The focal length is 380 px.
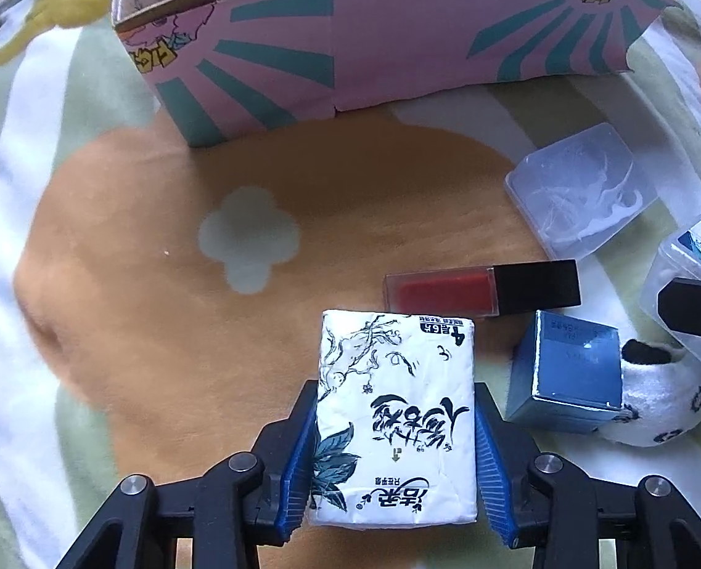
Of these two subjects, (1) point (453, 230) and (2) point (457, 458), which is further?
(1) point (453, 230)

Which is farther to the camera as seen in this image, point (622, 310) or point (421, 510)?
point (622, 310)

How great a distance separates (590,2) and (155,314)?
0.813 feet

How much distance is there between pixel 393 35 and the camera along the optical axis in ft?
0.437

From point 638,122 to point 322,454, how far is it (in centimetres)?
25.6

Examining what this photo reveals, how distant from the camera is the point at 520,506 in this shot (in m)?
0.062

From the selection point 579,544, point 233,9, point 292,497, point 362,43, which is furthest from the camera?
point 362,43

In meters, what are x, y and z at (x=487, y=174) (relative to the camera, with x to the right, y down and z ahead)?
(0.061, -0.051, 0.161)

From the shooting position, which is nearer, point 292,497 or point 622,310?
point 292,497

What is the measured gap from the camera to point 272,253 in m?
0.148

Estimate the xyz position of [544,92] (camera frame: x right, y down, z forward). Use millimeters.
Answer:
(108, -114, 180)

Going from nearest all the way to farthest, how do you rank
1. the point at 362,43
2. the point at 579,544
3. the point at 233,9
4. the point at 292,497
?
the point at 579,544 → the point at 292,497 → the point at 233,9 → the point at 362,43

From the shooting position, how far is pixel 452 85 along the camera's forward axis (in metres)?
0.174

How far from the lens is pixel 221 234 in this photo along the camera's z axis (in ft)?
0.491

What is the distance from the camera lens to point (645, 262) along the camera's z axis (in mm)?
146

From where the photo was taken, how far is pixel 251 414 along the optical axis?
0.126 meters

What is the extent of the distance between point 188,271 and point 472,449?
0.121 metres

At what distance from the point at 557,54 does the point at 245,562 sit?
0.248 m

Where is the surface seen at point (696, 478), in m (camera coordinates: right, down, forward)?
(0.165, 0.094, 0.108)

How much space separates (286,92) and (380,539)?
0.595ft

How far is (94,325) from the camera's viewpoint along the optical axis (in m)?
0.133

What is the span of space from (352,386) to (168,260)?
0.317 ft

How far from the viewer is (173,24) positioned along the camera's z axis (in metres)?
0.096
